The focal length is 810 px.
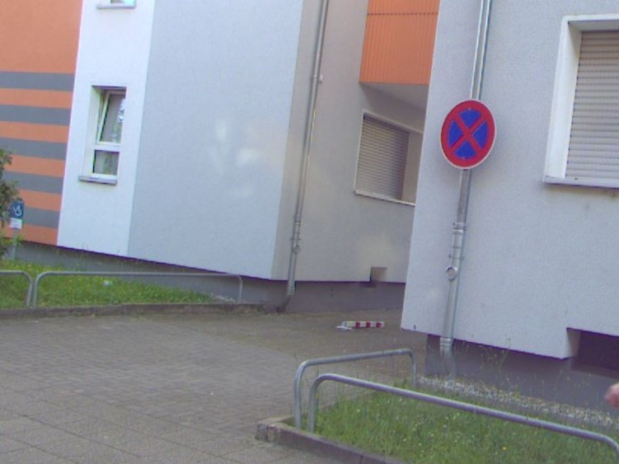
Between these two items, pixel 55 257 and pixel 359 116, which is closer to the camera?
pixel 359 116

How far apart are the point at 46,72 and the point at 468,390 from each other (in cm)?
1089

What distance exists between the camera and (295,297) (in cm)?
1297

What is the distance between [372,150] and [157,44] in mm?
3831

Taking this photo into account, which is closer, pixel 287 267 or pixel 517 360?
pixel 517 360

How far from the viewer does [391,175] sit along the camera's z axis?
1514 centimetres

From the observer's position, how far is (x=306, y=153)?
12324 millimetres

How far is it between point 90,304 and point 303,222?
3.43 m

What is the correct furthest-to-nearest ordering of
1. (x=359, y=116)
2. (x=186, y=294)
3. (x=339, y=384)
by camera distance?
(x=359, y=116) > (x=186, y=294) > (x=339, y=384)

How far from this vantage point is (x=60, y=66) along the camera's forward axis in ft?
49.5

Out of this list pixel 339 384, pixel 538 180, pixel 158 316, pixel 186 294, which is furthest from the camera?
pixel 186 294

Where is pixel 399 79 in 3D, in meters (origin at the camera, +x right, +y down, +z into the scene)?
(1.45, -2.33, 13.00)

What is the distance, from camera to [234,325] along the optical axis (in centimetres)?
1098

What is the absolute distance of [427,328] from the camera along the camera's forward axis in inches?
292

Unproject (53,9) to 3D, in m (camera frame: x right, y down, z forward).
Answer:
(-4.24, -3.66, 15.31)

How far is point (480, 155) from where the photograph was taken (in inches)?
272

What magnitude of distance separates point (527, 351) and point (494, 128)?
1856 millimetres

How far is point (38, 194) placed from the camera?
50.2 feet

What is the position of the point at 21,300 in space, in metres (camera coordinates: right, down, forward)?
(-3.25, 0.78, 10.29)

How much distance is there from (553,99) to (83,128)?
986 cm

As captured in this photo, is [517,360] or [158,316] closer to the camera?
[517,360]

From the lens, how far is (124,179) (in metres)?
14.1

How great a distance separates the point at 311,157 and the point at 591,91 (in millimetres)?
6377
